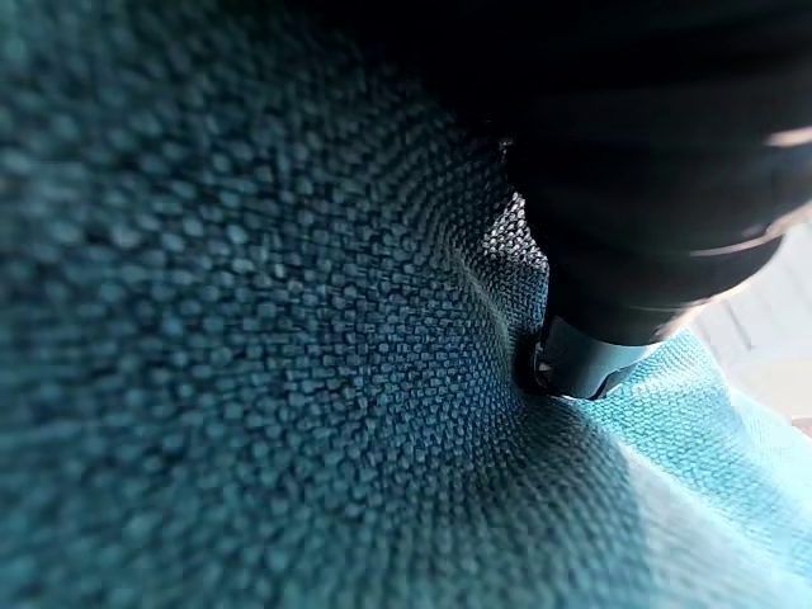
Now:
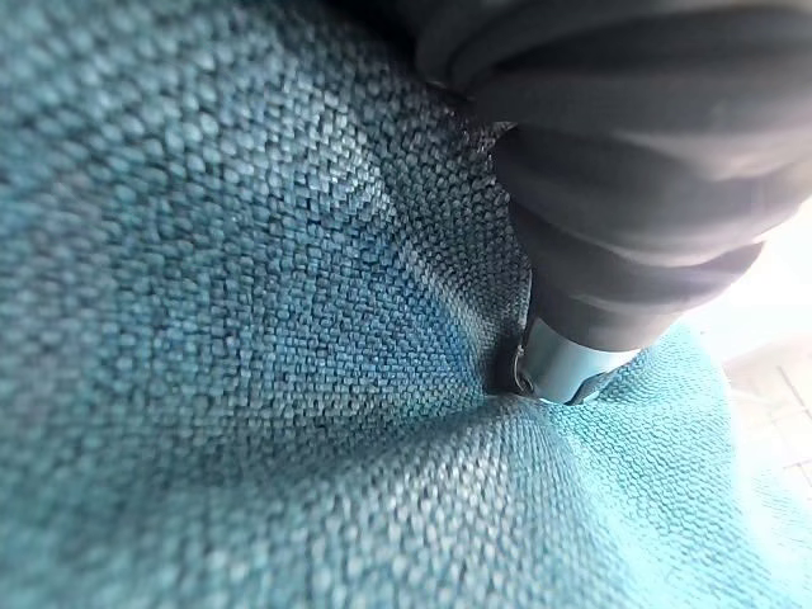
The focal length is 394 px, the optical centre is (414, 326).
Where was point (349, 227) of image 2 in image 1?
moved
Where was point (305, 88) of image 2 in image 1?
moved
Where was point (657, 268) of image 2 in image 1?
moved
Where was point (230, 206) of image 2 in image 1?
moved
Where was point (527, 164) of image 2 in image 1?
moved
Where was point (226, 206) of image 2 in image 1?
moved
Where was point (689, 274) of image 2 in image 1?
moved
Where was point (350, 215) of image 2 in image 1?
moved
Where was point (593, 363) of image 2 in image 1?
on the gripper
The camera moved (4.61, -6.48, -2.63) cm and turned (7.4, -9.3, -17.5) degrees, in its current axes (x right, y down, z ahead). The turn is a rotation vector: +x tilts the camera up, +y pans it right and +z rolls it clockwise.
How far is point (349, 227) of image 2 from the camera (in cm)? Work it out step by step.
Same point in image 1: it moved, so can't triangulate
Estimated depth ≈ 6.7 cm
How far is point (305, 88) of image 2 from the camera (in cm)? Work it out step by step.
Same point in image 1: it moved, so can't triangulate
Estimated depth ≈ 6.0 cm
